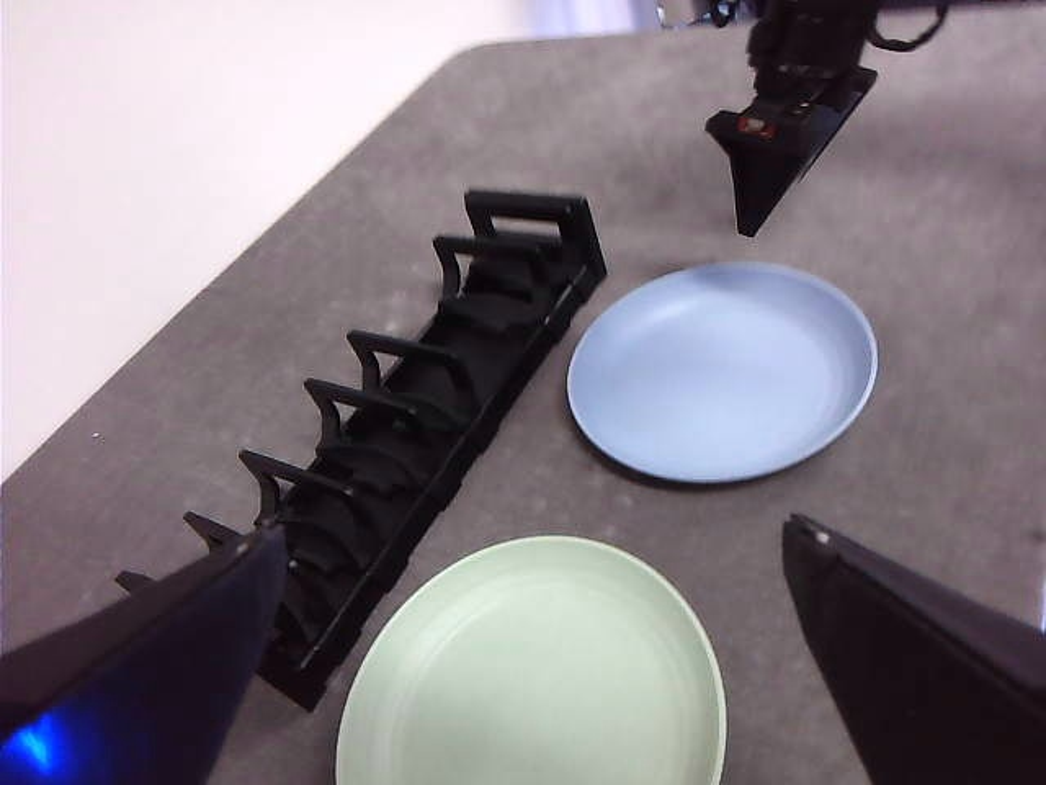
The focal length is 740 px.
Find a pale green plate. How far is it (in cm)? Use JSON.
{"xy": [546, 663], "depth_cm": 40.5}
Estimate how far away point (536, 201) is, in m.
0.585
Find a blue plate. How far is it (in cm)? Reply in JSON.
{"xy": [724, 372], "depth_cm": 51.3}
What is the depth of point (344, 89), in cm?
90.2
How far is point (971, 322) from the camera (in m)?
0.484
